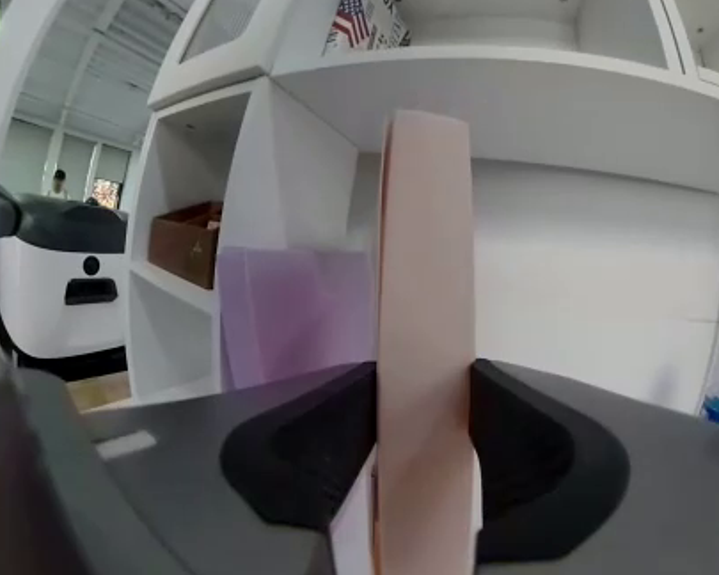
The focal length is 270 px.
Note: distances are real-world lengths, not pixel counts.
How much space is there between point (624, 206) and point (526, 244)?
7.15 inches

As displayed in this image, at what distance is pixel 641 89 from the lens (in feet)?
0.328

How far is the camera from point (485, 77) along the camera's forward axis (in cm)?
16.7

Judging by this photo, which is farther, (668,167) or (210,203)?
(210,203)

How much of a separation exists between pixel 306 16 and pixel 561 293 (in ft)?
1.789

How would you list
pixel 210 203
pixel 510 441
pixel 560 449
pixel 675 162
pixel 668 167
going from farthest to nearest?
pixel 210 203
pixel 668 167
pixel 675 162
pixel 510 441
pixel 560 449

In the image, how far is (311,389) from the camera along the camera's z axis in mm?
82

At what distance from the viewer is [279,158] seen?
11.57 inches

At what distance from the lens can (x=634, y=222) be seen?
276 millimetres

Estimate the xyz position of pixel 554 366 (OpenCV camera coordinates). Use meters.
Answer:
(0.309, 0.146, 0.369)

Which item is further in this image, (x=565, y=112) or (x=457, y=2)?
(x=457, y=2)

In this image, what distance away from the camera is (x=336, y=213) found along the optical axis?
16.78 inches

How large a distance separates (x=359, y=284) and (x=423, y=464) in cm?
35.8

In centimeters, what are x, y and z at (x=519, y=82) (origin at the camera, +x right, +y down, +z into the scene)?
(13.0, -17.4, 15.9)

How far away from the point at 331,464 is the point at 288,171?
31.1 cm

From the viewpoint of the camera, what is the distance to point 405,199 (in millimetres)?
99

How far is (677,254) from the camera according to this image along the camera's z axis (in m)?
0.244
